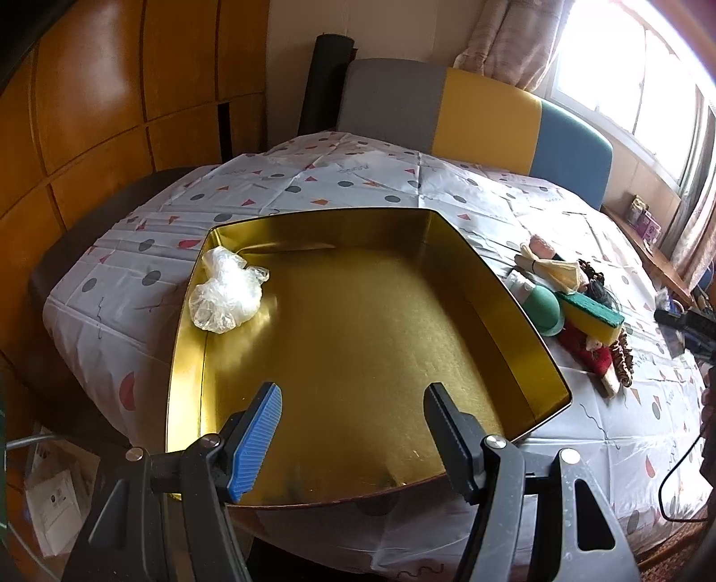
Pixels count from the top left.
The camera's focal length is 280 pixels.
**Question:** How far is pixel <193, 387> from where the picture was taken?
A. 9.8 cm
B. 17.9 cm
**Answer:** B

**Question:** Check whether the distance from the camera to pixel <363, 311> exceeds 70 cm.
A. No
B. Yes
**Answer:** A

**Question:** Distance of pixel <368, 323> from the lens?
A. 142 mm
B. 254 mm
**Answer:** B

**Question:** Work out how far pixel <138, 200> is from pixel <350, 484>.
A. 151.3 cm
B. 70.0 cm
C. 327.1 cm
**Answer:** B

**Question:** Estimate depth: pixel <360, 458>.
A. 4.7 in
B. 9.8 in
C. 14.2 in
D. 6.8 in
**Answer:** D

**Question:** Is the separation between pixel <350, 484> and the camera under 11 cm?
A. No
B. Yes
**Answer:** A

